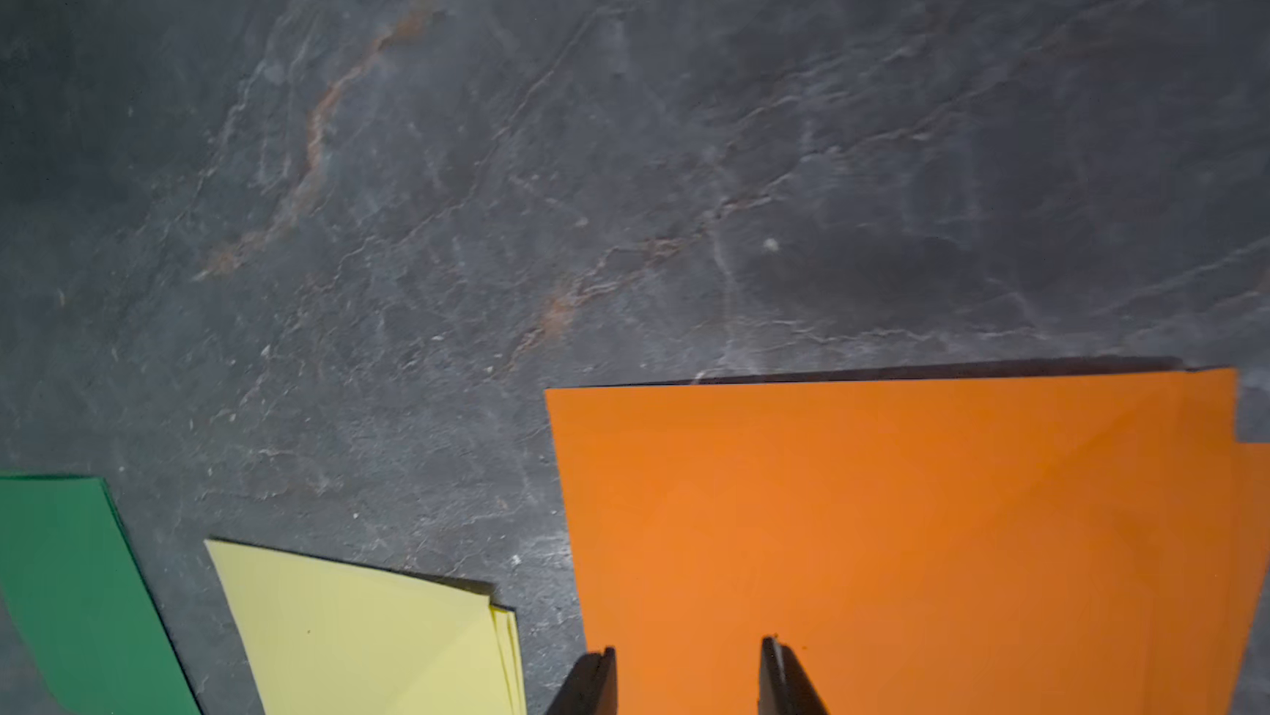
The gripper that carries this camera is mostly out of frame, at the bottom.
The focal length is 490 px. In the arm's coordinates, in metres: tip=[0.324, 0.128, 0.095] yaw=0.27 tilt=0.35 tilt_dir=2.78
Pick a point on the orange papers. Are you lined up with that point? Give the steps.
Orange papers: pixel (937, 582)
Where the gripper would land: (750, 504)
Error right in the picture ~ 0.062 m
Error up in the picture ~ -0.018 m
Picture right, in the arm's axes = (cos(yaw), sin(yaw)) = (cos(0.27), sin(0.27)) = (0.964, 0.267)
Picture up, in the arm's axes = (-sin(yaw), cos(yaw)) = (-0.267, 0.964)
Move = error right * picture right + error up * picture up = 0.062 * (0.964, 0.267) + (-0.018) * (-0.267, 0.964) = (0.065, -0.001) m
New position = tip + move = (0.324, 0.128) + (0.065, -0.001) = (0.389, 0.127) m
Distance to move = sqrt(0.065**2 + (-0.001)**2) = 0.065 m
Lined up (within 0.02 m)? 0.065 >= 0.02, so no
